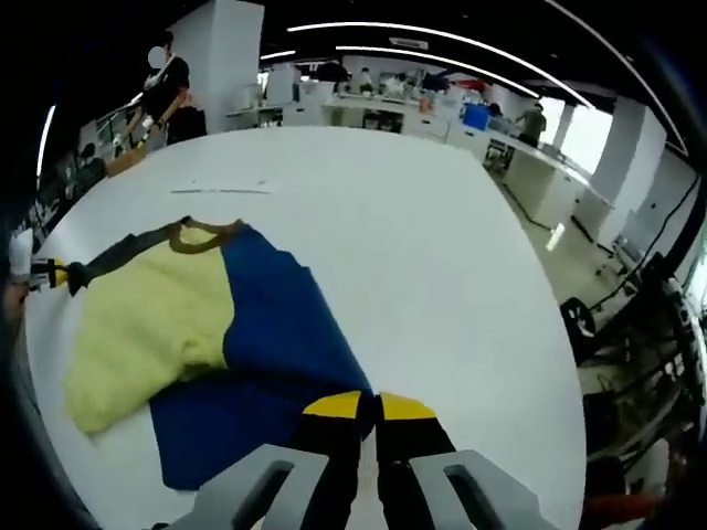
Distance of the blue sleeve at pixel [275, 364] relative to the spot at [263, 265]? 12.2 centimeters
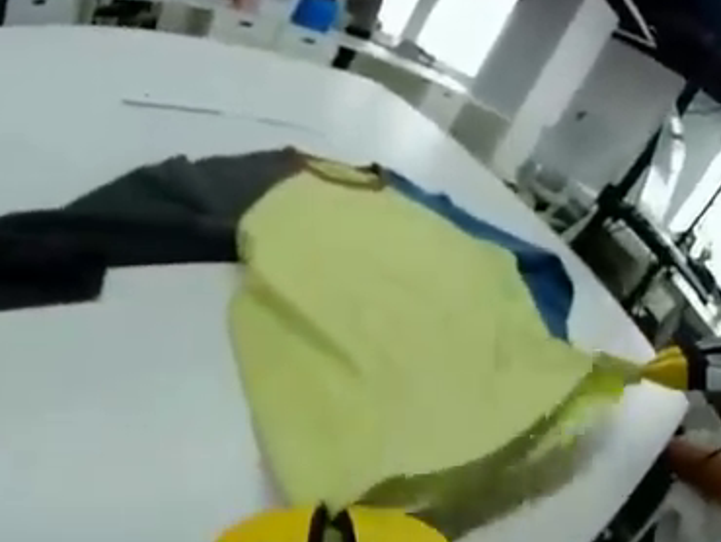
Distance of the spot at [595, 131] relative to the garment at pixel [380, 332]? 521.3 centimeters
